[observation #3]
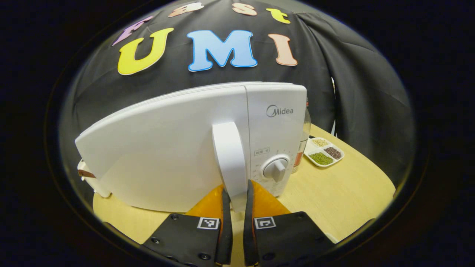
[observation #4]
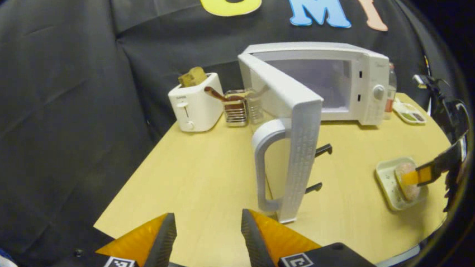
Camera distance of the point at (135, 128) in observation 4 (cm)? 84.5 cm
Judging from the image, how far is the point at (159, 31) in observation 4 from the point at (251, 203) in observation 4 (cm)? 96.2 cm
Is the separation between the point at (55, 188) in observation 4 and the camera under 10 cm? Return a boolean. false
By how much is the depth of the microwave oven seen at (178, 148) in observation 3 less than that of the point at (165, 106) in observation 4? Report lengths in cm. 88.5 cm
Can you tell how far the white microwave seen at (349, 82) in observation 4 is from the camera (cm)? 43.1 cm
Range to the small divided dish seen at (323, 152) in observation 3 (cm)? 32.7 cm
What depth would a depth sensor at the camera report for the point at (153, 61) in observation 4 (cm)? 82.9 cm
